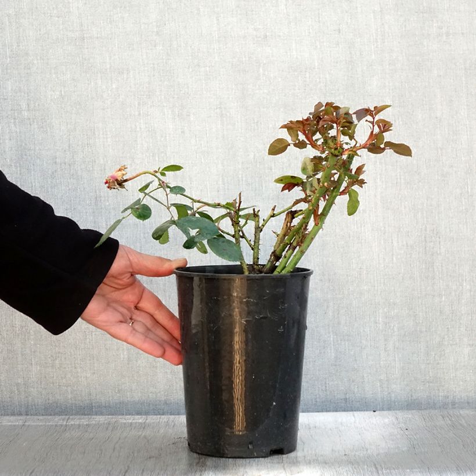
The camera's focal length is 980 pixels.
Q1. Estimate depth: the green stem at (321, 221).
A1. 1.34 m or so.

Q2. how far is it the thorny stem at (306, 214) to the black plastic pot at (242, 359)
A2. Approximately 0.21 m.

Q3. how far behind the potted rose plant at (257, 291), depth-wise, is pixel (323, 273)?
A3. Estimated 0.39 m.

Q4. Camera-to-thorny stem at (306, 214) range?
A4. Close to 1.32 m.

Q5. Please give distance of the potted rose plant at (257, 291) from the green stem at (321, 221).
A5. About 0.13 m.

Q6. What's the range from the camera to the black plastic pot?
A6. 1.31 m from the camera.

